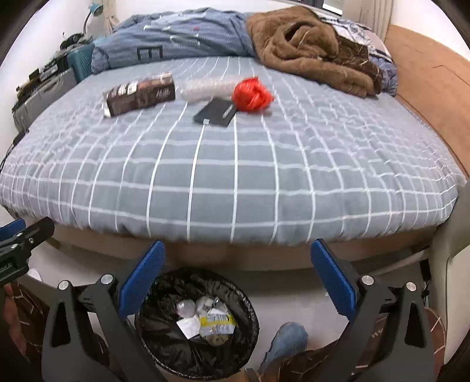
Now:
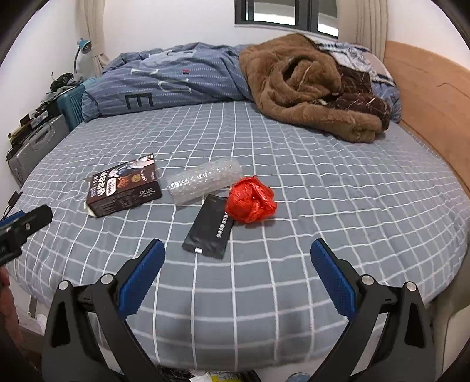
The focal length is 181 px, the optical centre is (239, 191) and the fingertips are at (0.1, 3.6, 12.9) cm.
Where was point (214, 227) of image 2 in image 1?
[220, 111]
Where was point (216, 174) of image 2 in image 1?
[224, 81]
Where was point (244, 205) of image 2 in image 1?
[246, 94]
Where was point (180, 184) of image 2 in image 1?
[193, 87]
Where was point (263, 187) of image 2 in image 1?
[263, 86]
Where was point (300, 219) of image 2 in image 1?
[294, 117]
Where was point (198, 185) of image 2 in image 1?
[208, 88]
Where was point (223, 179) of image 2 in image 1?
[229, 85]
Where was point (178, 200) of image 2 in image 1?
[190, 98]
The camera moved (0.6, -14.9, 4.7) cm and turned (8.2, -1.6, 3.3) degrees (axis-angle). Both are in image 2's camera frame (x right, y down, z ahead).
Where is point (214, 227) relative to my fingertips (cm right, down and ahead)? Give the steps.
Same point in image 1: (220, 111)
Lens distortion: too large to triangulate
Depth ≈ 26.9 cm
Right of the camera ≈ -3.8 cm
Down from the camera ≈ 5.5 cm
From the fingertips = (right, down, depth) − fingertips = (-3.8, 5.5, 26.9) − (0.1, 3.6, 12.9) = (-3.9, 1.9, 14.0) cm
Would closing now pinch that exact spot? no
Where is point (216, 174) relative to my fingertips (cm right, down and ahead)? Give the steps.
Same point in image 1: (224, 81)
Lens distortion: too large to triangulate
Depth ≈ 31.3 cm
Right of the camera = (x − centre x) × depth / focal length = (216 − 239) × 31.3 / 181 = -4.0 cm
Down from the camera = (y − centre y) × depth / focal length = (174 − 191) × 31.3 / 181 = -2.9 cm
From the fingertips = (right, down, depth) − fingertips = (-4.0, -2.9, 31.3) − (0.1, 3.6, 12.9) = (-4.1, -6.5, 18.4) cm
Would closing now pinch that exact spot? no
